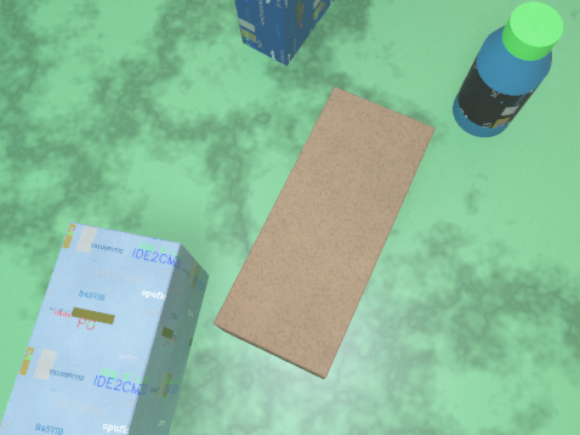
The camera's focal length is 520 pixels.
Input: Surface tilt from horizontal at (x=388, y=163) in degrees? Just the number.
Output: 0
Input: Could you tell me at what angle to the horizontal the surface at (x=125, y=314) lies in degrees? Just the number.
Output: 0
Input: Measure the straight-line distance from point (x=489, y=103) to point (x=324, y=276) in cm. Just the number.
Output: 16.0
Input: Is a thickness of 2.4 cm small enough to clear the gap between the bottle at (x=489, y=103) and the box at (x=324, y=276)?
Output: Yes
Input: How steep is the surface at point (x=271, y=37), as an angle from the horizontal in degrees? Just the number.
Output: 90
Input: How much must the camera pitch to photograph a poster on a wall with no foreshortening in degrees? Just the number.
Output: 72
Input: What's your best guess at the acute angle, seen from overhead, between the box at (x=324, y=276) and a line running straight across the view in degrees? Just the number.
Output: 64
